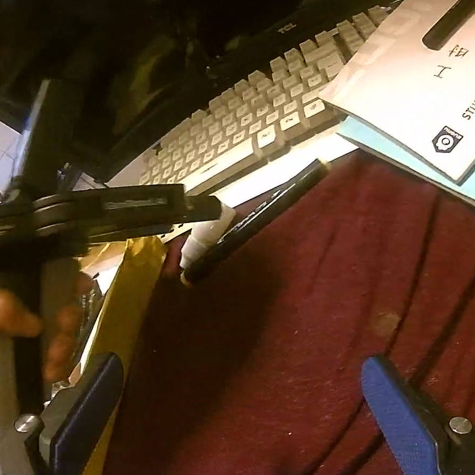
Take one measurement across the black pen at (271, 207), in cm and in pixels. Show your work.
True span ~ 14.4 cm
Edge pixels: (182, 281), (325, 163)
Span in pixels = sqrt((325 - 182)**2 + (281 - 163)**2) = 185 px
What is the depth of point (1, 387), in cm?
13.4
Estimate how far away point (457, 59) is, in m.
0.144
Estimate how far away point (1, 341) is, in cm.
14.0
